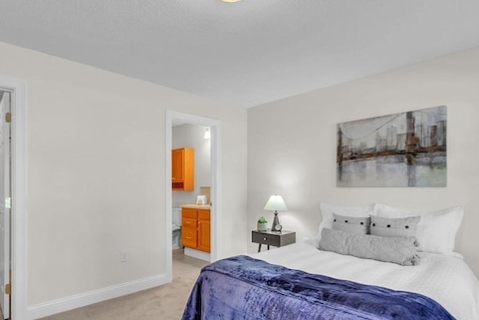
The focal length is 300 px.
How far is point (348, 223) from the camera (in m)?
2.881
